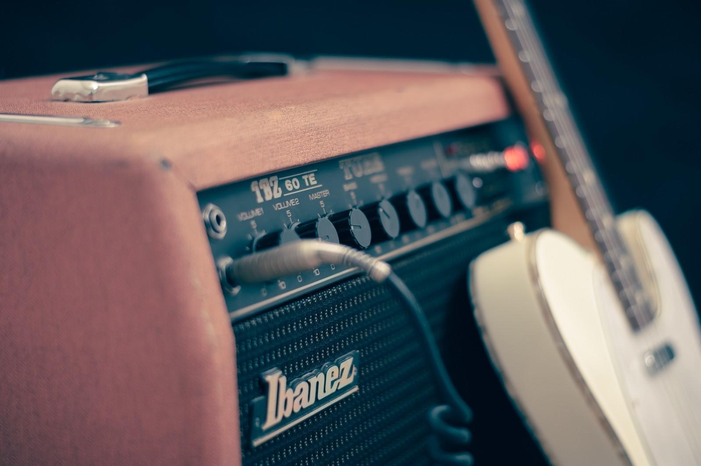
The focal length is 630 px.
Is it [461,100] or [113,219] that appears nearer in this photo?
[113,219]

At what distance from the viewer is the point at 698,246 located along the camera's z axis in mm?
1313

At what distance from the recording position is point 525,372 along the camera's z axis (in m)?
0.63

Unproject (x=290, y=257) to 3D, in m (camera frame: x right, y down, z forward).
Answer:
(-0.04, 0.02, 0.40)

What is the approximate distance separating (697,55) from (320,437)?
1.16m

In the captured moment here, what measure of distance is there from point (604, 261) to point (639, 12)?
2.46 feet

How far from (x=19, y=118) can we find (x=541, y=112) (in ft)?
1.95

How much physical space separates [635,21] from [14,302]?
127 cm

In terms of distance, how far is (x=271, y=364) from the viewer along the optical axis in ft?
1.44

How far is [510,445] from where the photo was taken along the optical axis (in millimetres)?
695

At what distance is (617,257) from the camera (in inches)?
31.0

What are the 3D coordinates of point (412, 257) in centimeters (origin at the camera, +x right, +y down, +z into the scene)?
(6, 2, 59)

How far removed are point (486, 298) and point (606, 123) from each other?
0.87m

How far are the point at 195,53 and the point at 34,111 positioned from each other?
0.69 m

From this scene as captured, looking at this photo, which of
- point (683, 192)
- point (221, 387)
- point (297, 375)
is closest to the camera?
point (221, 387)

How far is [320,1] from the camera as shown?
127 centimetres

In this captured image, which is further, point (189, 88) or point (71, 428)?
point (189, 88)

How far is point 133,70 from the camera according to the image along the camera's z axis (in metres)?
0.79

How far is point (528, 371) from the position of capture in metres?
0.63

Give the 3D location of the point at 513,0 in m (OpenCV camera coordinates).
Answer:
(0.22, -0.31, 0.85)

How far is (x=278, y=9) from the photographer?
1.20 meters

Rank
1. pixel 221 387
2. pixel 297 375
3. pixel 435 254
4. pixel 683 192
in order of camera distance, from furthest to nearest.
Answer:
pixel 683 192, pixel 435 254, pixel 297 375, pixel 221 387
